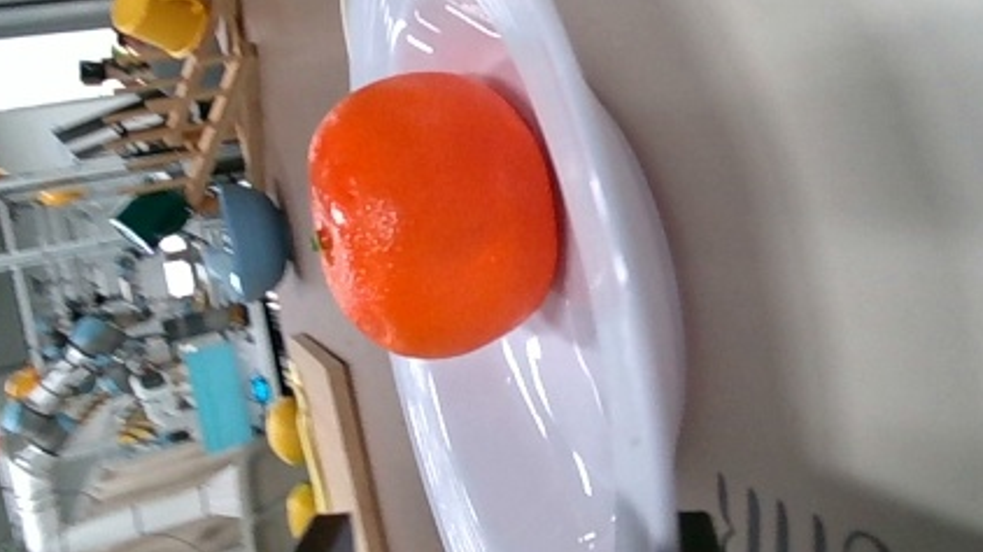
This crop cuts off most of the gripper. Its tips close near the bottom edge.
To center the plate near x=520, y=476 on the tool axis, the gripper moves 0.3 cm left and 3.1 cm down.
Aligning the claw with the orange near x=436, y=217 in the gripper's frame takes 2.0 cm left and 5.5 cm up.
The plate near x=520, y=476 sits 11.6 cm from the gripper's fingertips.
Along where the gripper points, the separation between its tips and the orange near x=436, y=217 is 5.3 cm.
